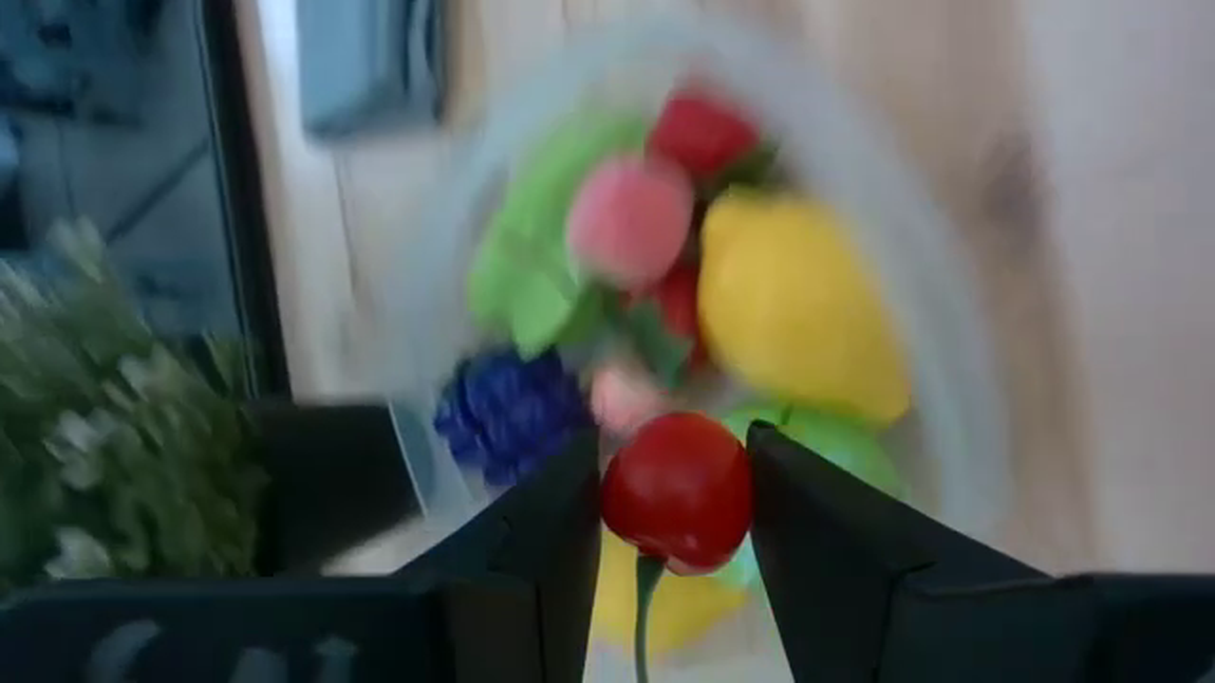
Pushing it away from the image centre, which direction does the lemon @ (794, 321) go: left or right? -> Right.
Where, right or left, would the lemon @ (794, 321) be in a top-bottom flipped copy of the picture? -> Right.
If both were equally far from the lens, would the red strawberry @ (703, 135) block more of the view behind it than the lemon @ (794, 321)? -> No.
